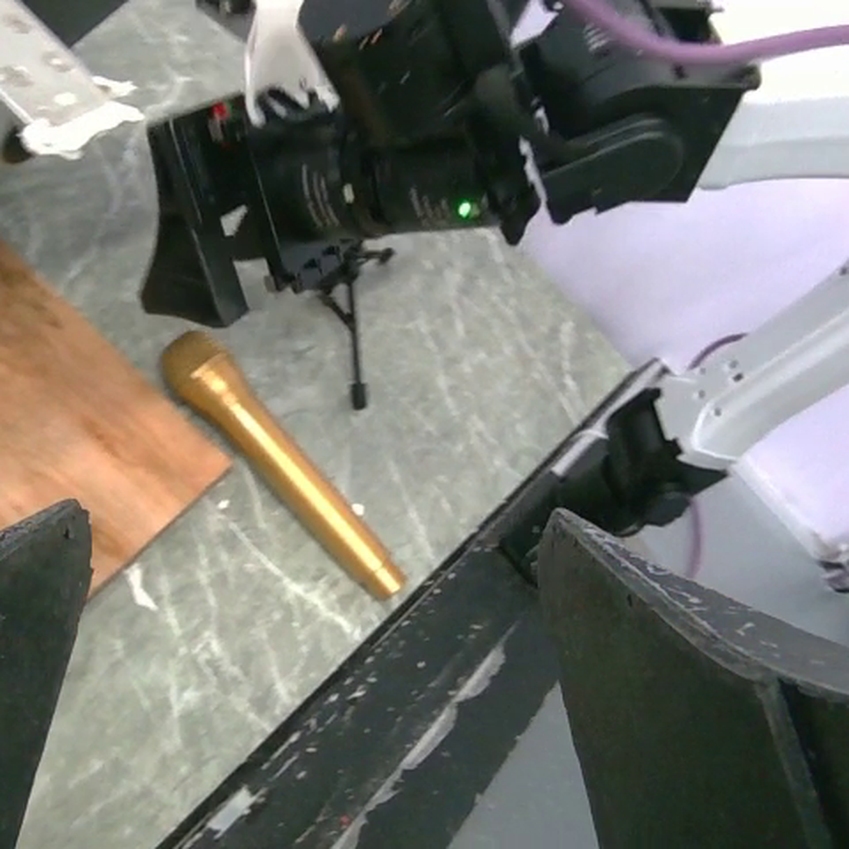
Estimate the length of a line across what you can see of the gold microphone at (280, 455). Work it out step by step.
Physical size ≈ 23.3 cm
Opposite edges: (172, 342), (402, 582)
Size in pixels = sqrt((402 - 172)^2 + (582 - 342)^2) = 332 px
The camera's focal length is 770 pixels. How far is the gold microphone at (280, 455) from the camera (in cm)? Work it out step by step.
Distance from the camera = focal length * physical size / size in pixels = 770 * 23.3 / 332 = 54.0 cm
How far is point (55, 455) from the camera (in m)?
0.479
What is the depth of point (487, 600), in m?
0.589
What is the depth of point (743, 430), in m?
0.529
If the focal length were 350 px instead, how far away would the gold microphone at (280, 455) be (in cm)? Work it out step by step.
Distance from the camera = focal length * physical size / size in pixels = 350 * 23.3 / 332 = 24.6 cm
